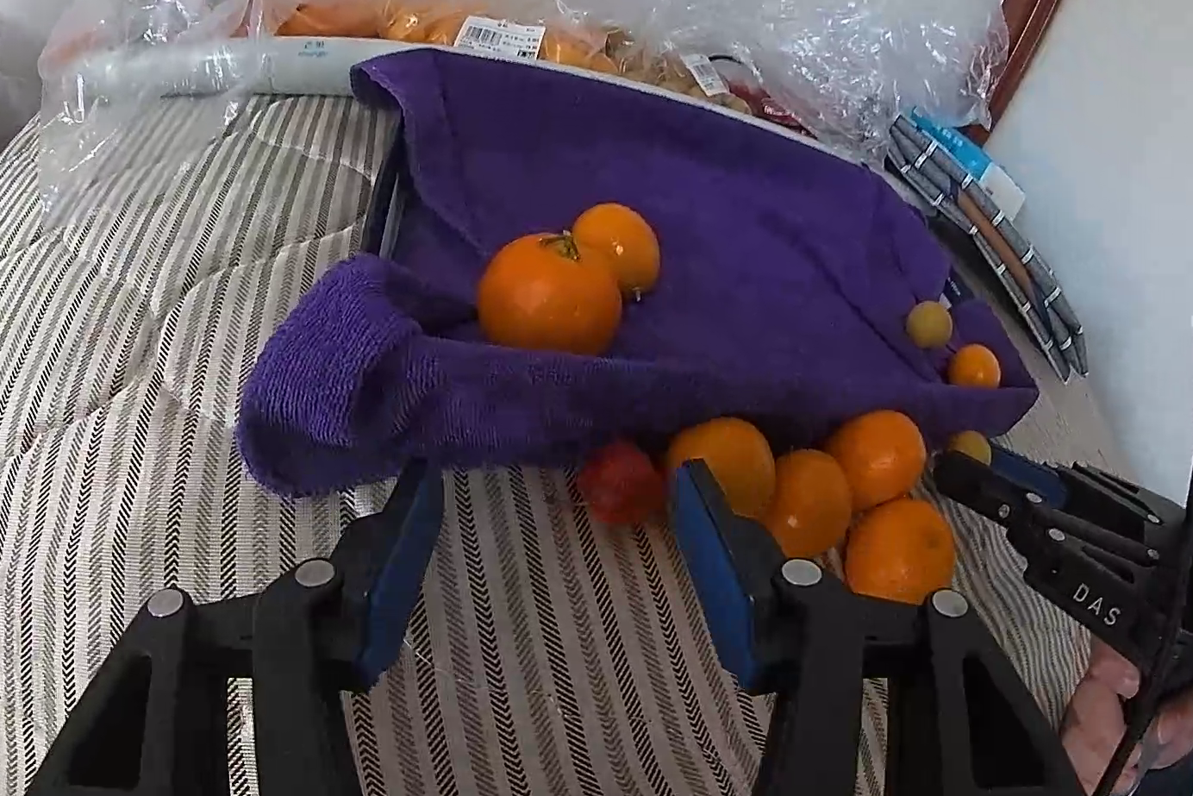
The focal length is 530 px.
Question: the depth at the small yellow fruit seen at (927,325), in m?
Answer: 0.222 metres

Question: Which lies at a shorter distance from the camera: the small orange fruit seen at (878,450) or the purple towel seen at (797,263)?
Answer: the small orange fruit

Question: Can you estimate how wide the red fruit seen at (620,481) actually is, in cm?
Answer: 2.0 centimetres

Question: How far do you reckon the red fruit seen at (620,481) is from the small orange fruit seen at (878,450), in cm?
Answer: 8.8 centimetres

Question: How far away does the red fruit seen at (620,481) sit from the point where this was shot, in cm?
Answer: 13.2 centimetres

